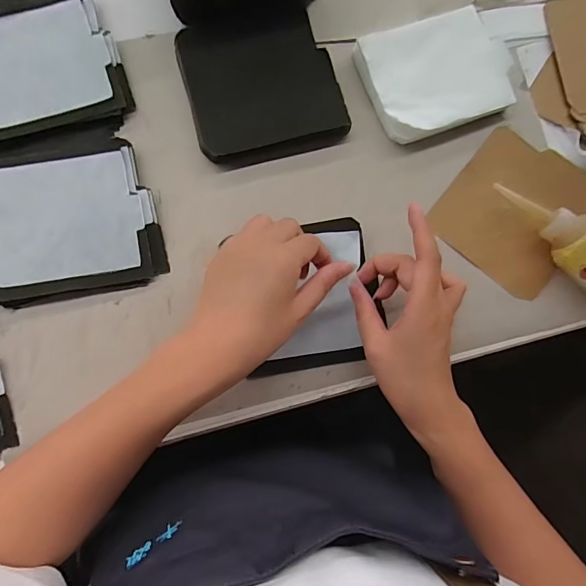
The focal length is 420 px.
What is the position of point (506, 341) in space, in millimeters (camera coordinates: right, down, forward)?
(197, 45, 389)

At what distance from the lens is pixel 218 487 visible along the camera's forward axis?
339 millimetres

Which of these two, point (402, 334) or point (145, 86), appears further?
point (145, 86)

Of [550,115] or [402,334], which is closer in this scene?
[402,334]

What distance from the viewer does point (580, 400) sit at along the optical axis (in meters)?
0.639

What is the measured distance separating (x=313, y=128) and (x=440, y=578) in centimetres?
35.2

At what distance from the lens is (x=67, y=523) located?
27.9 cm

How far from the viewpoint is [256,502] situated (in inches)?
11.76

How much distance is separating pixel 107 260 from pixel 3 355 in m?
0.117

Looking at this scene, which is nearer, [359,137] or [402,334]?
[402,334]

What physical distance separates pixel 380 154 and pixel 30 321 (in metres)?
0.349

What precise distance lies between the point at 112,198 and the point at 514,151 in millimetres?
373

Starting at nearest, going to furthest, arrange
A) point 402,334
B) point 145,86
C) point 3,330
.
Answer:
point 402,334
point 3,330
point 145,86

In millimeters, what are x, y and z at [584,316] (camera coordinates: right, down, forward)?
(274, 22, 394)

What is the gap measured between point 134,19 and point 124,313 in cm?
28.4

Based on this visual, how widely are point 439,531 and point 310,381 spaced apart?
0.148 metres

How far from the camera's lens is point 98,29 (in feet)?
1.290

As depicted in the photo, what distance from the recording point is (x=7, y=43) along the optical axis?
1.266 feet

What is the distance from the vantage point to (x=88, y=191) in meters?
0.372

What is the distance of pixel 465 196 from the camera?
40.0cm

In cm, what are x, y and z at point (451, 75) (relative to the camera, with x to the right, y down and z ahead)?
(15.1, -20.8, 39.9)

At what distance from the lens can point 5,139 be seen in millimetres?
380

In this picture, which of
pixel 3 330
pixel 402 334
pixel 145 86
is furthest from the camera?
pixel 145 86
